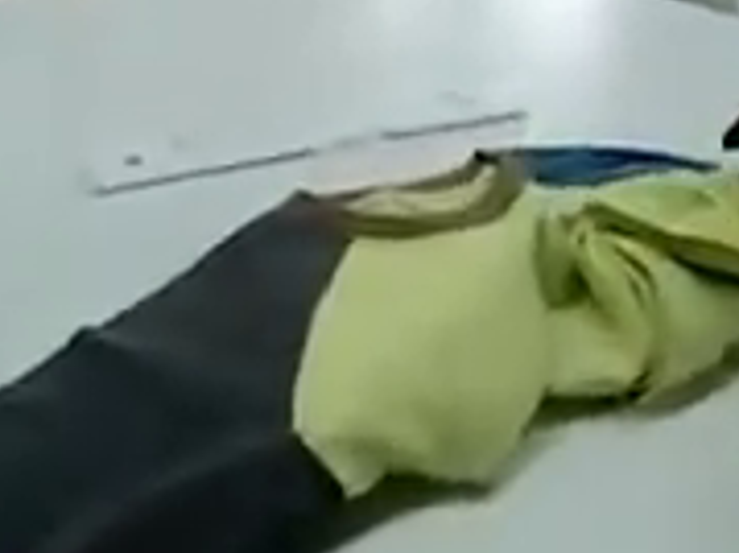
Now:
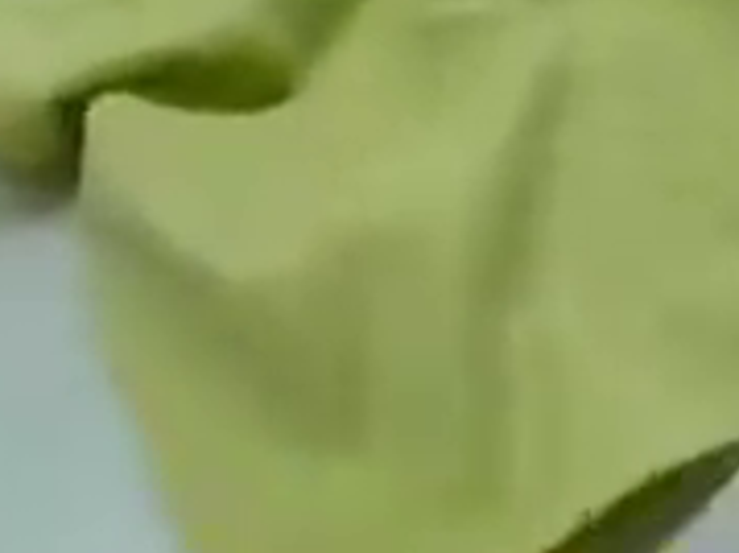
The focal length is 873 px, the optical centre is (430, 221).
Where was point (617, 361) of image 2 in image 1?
out of view
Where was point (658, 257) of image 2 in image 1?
out of view
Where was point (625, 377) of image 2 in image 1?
out of view
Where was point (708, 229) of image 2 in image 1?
out of view
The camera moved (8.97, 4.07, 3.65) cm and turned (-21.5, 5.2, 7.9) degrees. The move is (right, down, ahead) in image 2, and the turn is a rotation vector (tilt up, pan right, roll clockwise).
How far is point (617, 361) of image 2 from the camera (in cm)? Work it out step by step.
Same point in image 1: out of view, so can't triangulate
Depth by eye ≈ 16.4 cm
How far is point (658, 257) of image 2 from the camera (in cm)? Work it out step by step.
Same point in image 1: out of view, so can't triangulate
Depth by eye ≈ 18.1 cm
